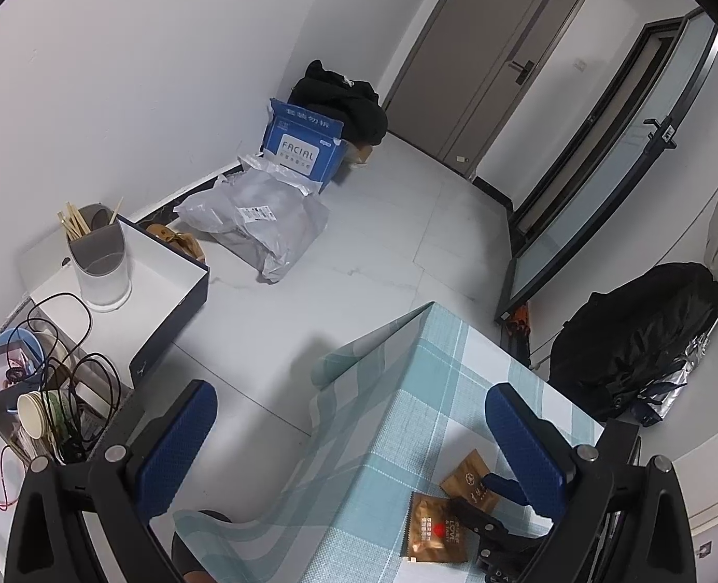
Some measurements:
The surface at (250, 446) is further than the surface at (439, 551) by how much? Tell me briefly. 37.0 cm.
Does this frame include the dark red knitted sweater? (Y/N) N
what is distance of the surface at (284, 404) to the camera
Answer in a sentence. The depth is 65.1 cm.
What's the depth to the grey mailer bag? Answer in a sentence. I'd say 78.4 cm.
